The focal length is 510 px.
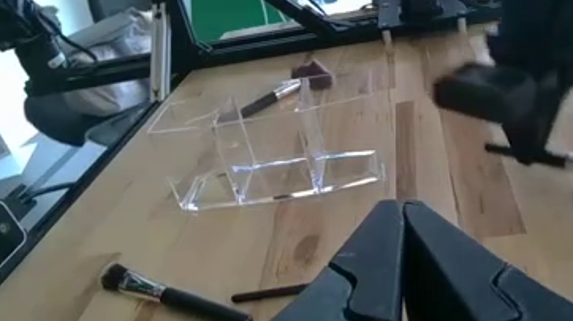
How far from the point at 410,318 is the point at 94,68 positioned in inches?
33.85

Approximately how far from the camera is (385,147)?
467 millimetres

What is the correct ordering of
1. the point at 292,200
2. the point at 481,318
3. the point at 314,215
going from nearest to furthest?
the point at 481,318
the point at 314,215
the point at 292,200

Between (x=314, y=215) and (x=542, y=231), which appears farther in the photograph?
(x=314, y=215)

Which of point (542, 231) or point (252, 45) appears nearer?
point (542, 231)

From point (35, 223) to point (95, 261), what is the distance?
3.67 inches

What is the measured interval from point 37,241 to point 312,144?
0.841 feet

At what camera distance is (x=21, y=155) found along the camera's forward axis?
9.331 ft

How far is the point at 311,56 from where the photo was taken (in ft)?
2.402

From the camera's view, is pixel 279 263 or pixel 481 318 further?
pixel 279 263

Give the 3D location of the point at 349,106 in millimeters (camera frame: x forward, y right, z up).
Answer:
(558, 70, 60)

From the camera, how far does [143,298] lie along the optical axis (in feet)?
1.245

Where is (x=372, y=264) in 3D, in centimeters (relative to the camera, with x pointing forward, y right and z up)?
(7.4, 1.3, -1.5)

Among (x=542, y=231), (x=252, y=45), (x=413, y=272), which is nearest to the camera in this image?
(x=413, y=272)

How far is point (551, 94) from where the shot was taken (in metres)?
0.314

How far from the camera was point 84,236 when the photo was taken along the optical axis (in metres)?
0.473

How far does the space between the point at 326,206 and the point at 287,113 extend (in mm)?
194

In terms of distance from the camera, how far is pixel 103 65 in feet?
2.853

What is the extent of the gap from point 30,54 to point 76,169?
360 mm

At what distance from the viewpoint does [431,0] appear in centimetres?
69.6

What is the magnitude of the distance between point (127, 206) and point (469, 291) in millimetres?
464

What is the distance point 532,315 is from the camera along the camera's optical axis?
0.190 ft

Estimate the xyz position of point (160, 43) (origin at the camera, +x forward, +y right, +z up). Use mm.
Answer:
(744, -173, 166)
